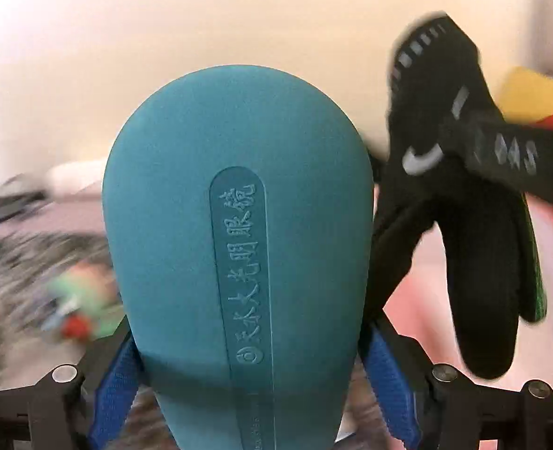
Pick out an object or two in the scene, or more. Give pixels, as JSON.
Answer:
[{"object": "teal glasses case", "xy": [238, 266]}]

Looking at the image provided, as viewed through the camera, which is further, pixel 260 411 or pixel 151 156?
pixel 260 411

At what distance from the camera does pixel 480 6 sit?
23.73 inches

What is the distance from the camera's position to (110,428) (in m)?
0.065

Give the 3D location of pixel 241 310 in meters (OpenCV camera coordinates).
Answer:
(-0.008, 0.021, 0.079)

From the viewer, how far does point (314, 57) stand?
647mm

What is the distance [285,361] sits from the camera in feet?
0.280

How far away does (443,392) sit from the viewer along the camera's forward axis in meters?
0.066

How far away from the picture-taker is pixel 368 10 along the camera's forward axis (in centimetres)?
60.0

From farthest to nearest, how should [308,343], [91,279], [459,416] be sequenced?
[91,279] > [308,343] > [459,416]

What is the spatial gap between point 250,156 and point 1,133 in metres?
0.885

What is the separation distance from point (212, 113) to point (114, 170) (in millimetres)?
27

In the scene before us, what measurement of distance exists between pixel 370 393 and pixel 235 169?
31.6 centimetres

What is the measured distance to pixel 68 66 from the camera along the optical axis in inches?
22.31

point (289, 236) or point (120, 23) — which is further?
point (120, 23)

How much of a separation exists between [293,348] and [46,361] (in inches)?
14.10

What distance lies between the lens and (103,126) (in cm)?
65.2

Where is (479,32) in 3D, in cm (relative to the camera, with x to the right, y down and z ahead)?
(53.1, -47.9, 64.0)
